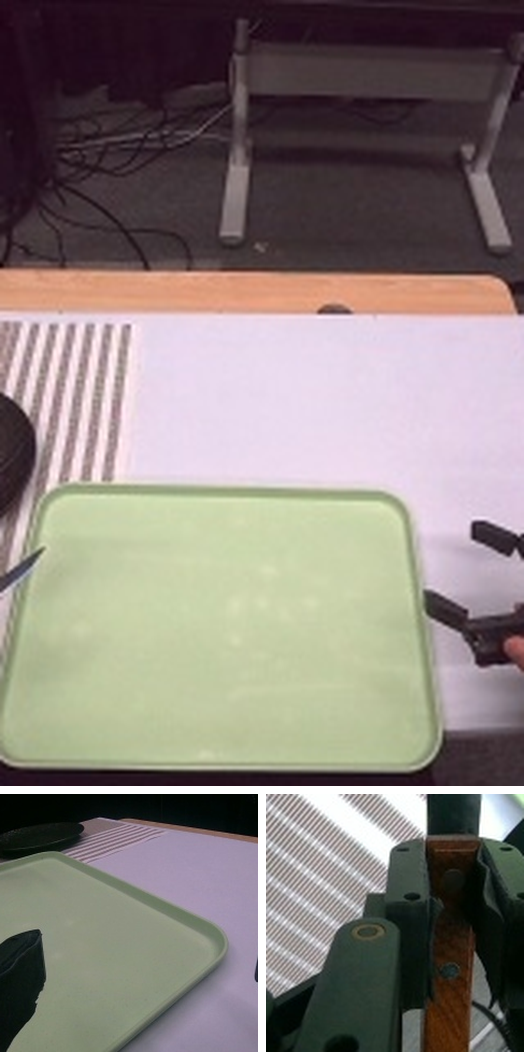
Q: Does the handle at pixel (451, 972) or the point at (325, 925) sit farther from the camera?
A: point at (325, 925)
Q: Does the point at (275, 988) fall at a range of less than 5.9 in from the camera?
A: No
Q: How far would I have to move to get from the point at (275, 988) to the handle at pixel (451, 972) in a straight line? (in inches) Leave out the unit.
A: 4.7
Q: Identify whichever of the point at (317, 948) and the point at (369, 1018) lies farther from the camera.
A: point at (317, 948)
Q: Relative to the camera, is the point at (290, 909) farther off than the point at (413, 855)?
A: Yes
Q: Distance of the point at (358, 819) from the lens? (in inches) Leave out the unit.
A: 6.8
